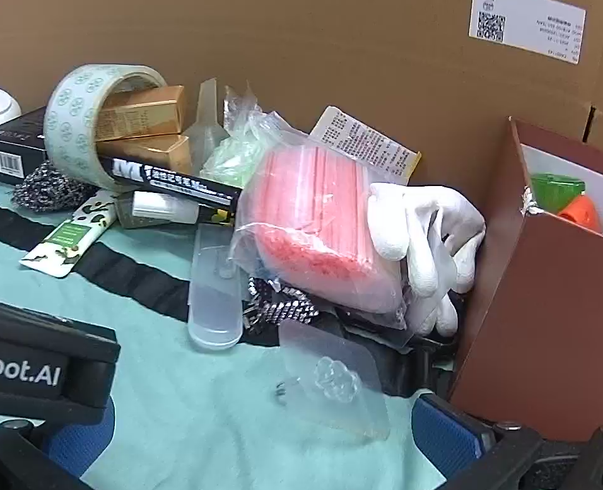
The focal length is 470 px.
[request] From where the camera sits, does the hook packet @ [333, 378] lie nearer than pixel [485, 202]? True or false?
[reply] true
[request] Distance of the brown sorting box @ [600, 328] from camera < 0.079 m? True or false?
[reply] false
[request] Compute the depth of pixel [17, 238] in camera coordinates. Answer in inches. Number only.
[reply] 11.2
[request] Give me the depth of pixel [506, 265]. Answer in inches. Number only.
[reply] 6.7
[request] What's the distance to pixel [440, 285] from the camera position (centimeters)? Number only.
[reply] 22.7
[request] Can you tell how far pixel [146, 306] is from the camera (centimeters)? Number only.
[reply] 24.4
